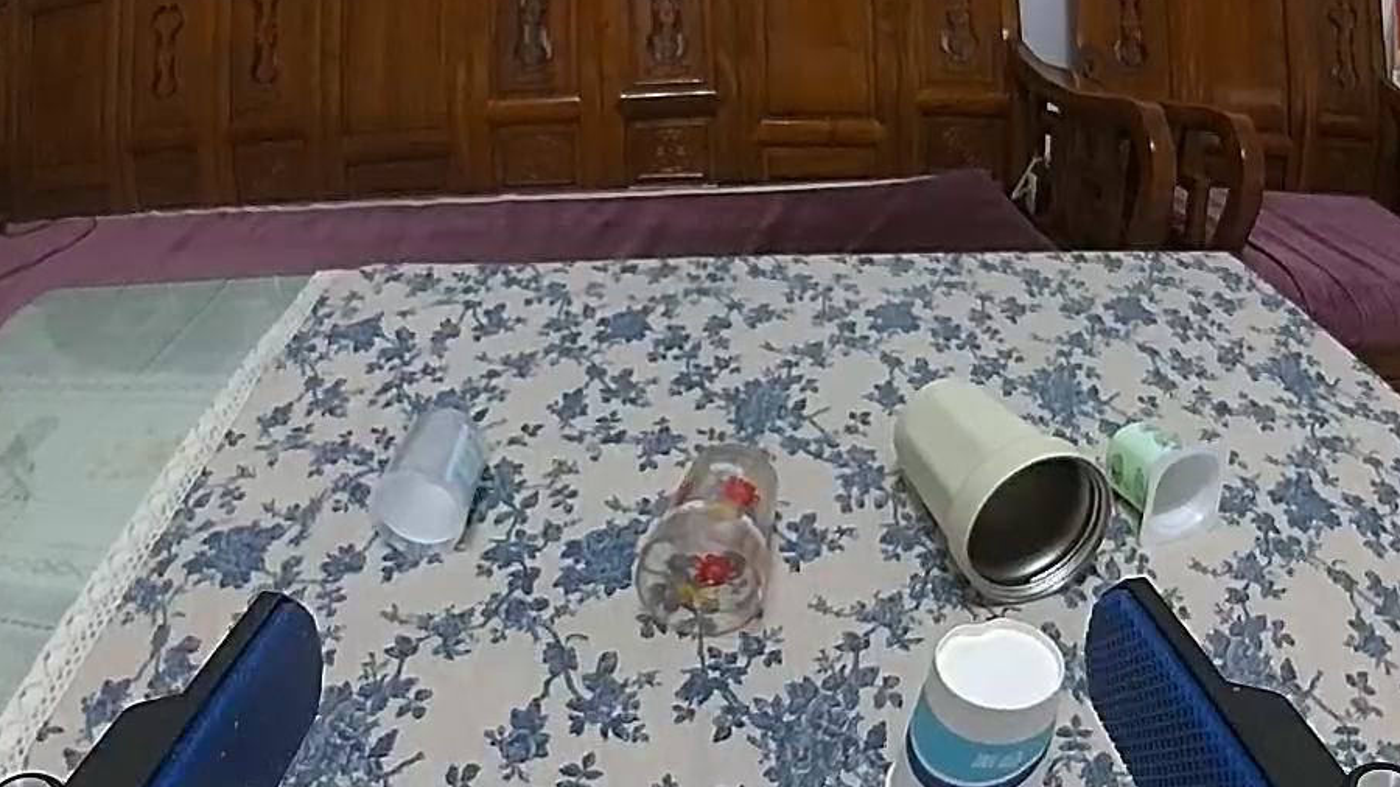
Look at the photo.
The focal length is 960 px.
Suppose the lens is sharp at the distance of the steel-lined cup near 1022,549. Is the paper cup near 980,733 blurry from being in front of the focus or behind the focus?
A) in front of the focus
B) behind the focus
=> A) in front of the focus
If you set aside whichever of the paper cup near 980,733 and the steel-lined cup near 1022,549 is farther from the camera, is the steel-lined cup near 1022,549 what remains?
A) no
B) yes
=> A) no
